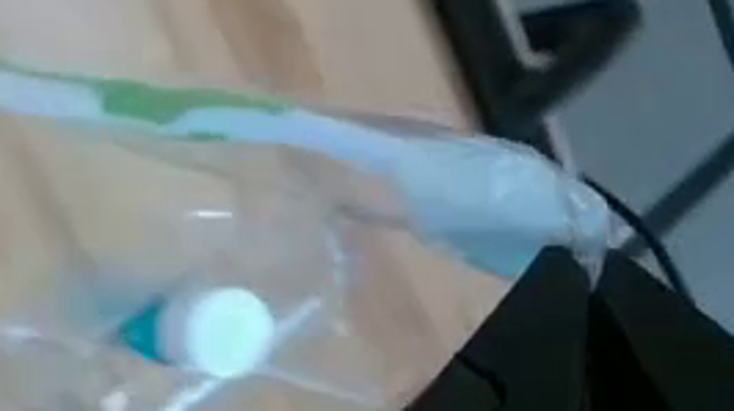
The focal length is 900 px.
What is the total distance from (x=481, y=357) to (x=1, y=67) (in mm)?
259

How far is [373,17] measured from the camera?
372mm

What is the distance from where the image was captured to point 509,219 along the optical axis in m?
0.11

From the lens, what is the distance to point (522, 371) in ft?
0.24

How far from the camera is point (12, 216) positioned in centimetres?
30.0

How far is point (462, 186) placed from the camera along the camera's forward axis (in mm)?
113

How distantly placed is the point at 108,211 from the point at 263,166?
0.06m

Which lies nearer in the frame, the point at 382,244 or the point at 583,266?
the point at 583,266

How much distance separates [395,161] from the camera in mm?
118

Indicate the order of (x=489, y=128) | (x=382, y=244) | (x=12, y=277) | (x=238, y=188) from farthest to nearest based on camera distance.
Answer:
(x=489, y=128) > (x=382, y=244) > (x=238, y=188) > (x=12, y=277)

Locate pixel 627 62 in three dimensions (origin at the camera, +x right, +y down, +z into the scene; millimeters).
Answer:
(510, -278, 1687)

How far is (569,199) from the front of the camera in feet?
0.35

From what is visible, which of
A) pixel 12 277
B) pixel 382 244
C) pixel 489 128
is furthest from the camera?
pixel 489 128

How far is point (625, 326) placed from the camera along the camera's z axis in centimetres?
8.0

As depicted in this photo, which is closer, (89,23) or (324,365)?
(89,23)

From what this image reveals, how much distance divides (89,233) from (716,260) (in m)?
1.73

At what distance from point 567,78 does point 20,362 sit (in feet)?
0.76

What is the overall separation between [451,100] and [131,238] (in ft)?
0.49

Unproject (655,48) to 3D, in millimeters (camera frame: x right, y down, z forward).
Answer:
(583, -316, 1736)

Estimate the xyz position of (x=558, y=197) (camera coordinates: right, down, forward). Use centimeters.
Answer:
(2.3, -0.1, 10.7)

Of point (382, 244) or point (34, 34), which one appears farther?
point (382, 244)

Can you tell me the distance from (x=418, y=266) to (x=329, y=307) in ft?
0.15

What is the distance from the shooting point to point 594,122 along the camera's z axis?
163.6cm
